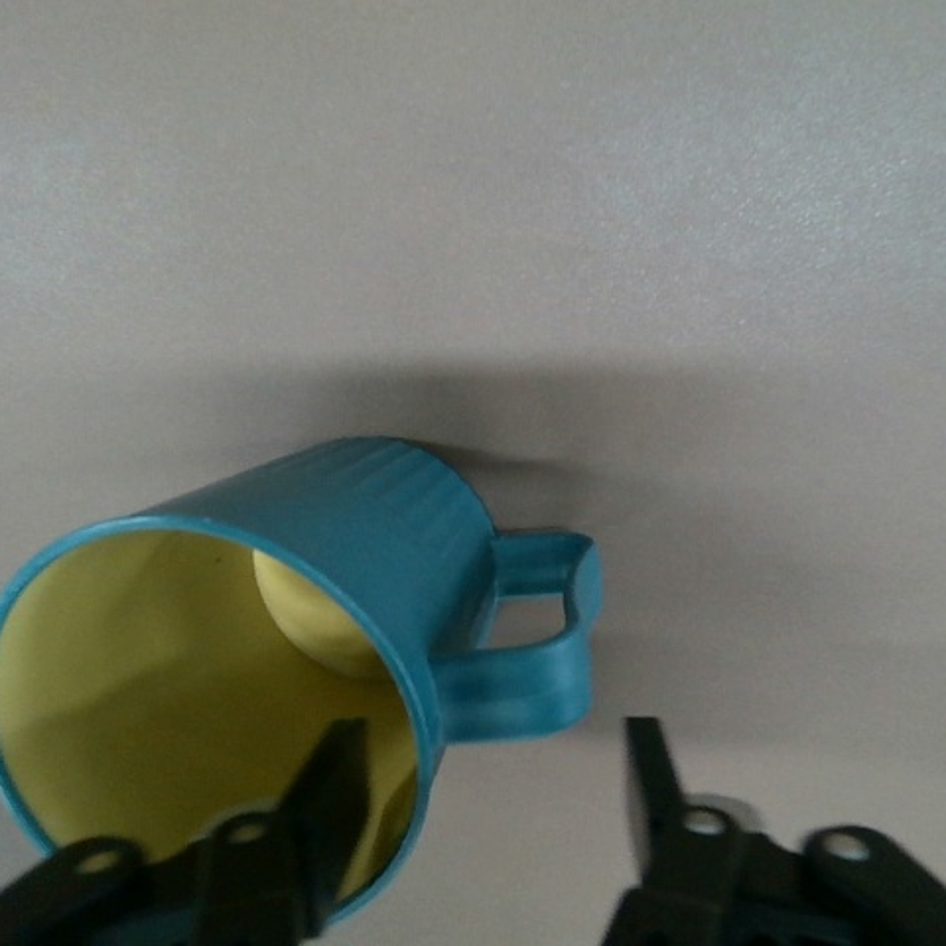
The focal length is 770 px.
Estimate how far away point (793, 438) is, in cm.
20.0
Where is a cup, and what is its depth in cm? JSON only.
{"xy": [178, 649], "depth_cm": 18.4}
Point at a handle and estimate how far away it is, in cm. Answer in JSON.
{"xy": [529, 690], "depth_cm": 13.3}
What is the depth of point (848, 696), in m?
0.213
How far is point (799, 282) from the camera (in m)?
0.192
